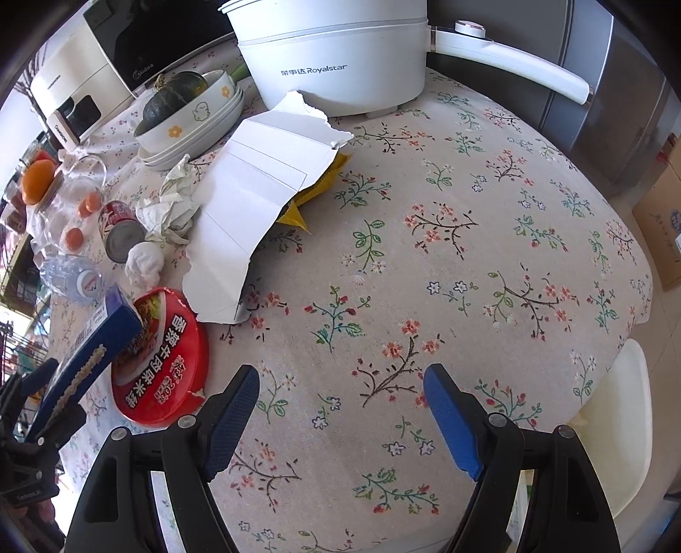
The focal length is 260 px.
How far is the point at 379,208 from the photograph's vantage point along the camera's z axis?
0.192 metres

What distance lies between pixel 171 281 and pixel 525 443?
0.266m

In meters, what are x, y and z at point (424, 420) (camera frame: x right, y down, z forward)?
(0.048, 0.070, 0.136)

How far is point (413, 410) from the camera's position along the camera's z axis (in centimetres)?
13.9

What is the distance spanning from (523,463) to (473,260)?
140 mm

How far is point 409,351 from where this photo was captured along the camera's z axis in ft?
0.500

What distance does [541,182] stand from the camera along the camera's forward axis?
182 mm

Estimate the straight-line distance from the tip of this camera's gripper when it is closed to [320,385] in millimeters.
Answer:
32

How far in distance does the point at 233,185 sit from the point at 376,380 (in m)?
0.180

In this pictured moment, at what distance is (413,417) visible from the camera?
13.8 centimetres

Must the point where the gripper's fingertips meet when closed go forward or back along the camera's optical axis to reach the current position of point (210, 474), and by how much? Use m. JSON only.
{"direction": "back", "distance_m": 0.072}

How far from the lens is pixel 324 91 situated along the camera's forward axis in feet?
0.653

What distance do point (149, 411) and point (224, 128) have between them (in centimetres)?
31.6

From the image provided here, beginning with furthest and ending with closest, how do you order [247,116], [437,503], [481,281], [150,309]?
[247,116] > [150,309] > [481,281] > [437,503]

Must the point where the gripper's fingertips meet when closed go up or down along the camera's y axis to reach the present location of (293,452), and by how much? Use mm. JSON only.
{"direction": "down", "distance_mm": 58}

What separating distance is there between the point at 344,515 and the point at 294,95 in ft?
1.149

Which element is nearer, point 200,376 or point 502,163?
point 200,376

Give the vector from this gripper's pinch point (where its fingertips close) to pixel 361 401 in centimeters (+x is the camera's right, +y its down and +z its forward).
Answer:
(1.0, 2.4, 1.7)

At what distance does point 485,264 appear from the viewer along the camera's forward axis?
164 mm

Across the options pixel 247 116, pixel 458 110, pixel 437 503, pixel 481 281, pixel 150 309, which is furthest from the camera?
pixel 247 116

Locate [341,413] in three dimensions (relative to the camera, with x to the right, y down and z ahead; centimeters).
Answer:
(-0.1, 6.8, 14.5)

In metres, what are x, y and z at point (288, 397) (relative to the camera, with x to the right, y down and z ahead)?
(-0.034, 0.062, 0.154)

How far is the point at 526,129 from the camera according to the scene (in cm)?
21.0

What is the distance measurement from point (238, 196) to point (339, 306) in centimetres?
11.4

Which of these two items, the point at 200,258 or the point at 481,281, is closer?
the point at 481,281

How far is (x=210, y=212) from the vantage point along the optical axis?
189 mm

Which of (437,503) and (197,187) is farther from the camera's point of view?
(197,187)
